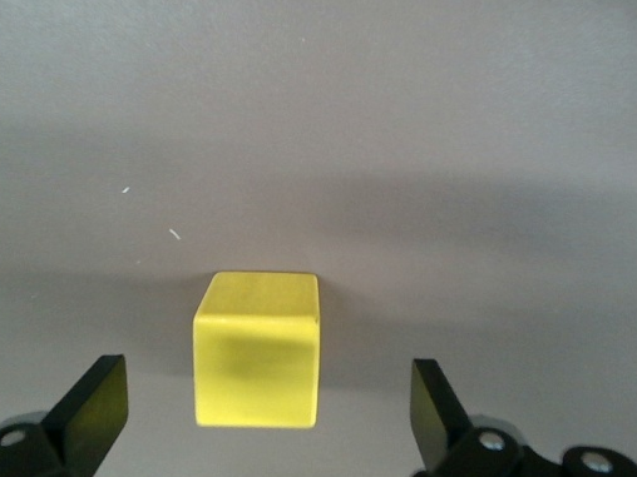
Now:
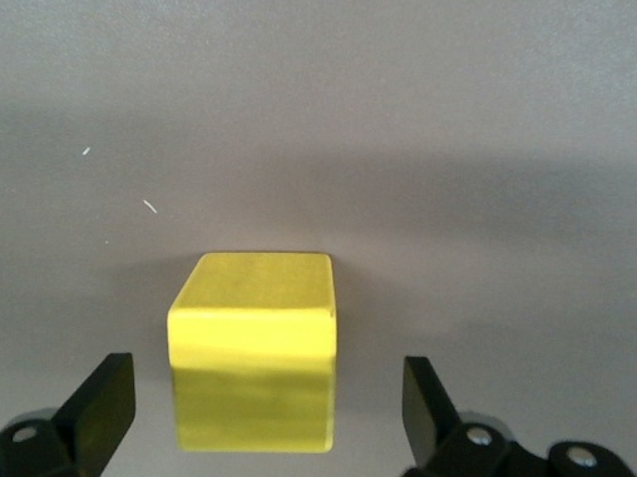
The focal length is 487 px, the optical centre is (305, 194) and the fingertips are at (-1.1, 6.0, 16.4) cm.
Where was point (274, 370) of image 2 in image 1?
[272, 364]
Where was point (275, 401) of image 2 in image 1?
[272, 387]
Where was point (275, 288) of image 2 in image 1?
[274, 300]
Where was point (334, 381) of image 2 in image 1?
[317, 372]
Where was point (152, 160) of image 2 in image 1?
[177, 196]
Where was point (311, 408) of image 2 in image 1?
[300, 393]
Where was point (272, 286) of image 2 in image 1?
[272, 298]
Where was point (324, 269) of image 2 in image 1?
[311, 286]
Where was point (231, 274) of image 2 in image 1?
[240, 289]
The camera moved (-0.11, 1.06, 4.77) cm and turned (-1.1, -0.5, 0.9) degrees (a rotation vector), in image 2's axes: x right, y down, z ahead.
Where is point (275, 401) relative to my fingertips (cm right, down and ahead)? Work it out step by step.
In image 1: (272, 387)
Lens distortion: small
Corrected for the turn = (272, 387) rotated by (1.1, 0.5, -0.9) degrees = (279, 377)
Disparity in y = 377 - 401 = -24 px
Pixels from centre = 377 - 194 = 183 px
Depth = (focal length * move down - pixels from centre * move ahead) / disparity = (487 * 1.06 - 183 * 4.77) / (-24) = (516.22 - 872.91) / (-24) = -356.69 / (-24) = 14.9 cm
Right of the camera = (x - centre x) * depth / focal length = (275 - 305) * 14.9 / 487 = -0.9 cm
Down from the camera = (y - centre y) * depth / focal length = (401 - 194) * 14.9 / 487 = 6.3 cm
From the fingertips = (right, down, depth) - fingertips = (-0.9, 6.3, 14.9) - (-1.1, 6.0, 16.4) = (0.2, 0.3, -1.5) cm
Would the fingertips close on that exact spot? yes
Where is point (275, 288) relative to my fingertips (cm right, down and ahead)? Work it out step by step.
In image 1: (274, 300)
Lens distortion: small
Corrected for the turn = (274, 300) rotated by (1.1, 0.5, -0.9) degrees = (280, 291)
Disparity in x = 280 - 275 = 5 px, too small to triangulate
Depth ~ 15.6 cm
Right of the camera = (x - centre x) * depth / focal length = (275 - 305) * 15.6 / 487 = -1.0 cm
Down from the camera = (y - centre y) * depth / focal length = (288 - 194) * 15.6 / 487 = 3.0 cm
From the fingertips = (right, down, depth) - fingertips = (-1.0, 3.0, 15.6) - (-1.1, 6.0, 16.4) = (0.1, -3.0, -0.8) cm
Would the fingertips close on that exact spot? no
